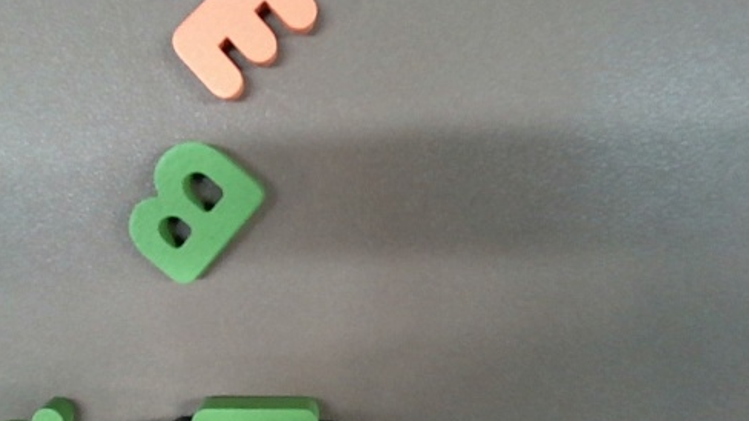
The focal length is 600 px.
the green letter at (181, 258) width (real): 0.032m
